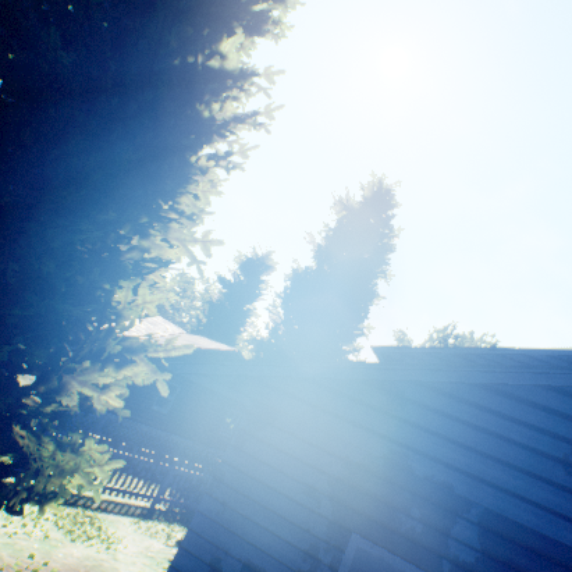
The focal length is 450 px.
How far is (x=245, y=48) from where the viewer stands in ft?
32.5

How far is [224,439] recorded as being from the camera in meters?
28.2

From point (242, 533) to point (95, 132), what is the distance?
20.1ft

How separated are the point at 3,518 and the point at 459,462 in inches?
402

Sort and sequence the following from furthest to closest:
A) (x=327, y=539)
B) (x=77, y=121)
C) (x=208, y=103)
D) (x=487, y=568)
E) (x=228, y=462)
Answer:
(x=208, y=103) > (x=77, y=121) > (x=228, y=462) > (x=327, y=539) > (x=487, y=568)

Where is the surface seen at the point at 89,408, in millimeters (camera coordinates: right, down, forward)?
(-3805, 2416, 9417)

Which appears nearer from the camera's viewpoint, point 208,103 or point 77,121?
point 77,121

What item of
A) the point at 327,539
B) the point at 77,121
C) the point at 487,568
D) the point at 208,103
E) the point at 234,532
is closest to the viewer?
the point at 487,568

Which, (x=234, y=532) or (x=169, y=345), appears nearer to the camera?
(x=234, y=532)

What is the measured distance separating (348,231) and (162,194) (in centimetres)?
2665

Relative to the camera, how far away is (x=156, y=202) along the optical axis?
8955 millimetres

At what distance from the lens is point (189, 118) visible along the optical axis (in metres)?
7.14

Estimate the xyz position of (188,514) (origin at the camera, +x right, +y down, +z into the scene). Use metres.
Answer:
(-3.38, 8.21, 16.80)

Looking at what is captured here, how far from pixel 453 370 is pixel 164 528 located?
1209 cm

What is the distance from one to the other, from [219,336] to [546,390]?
36745mm

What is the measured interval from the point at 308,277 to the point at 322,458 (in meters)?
27.8

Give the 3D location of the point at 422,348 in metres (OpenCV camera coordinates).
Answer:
(4.94, 2.24, 15.51)

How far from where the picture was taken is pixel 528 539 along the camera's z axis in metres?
4.87

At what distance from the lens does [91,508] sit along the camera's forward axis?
13.4 meters

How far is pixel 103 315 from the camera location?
22.5 ft

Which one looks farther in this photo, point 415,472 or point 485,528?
point 415,472

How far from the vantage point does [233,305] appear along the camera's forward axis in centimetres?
4283

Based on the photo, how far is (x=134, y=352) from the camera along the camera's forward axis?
7.66 meters
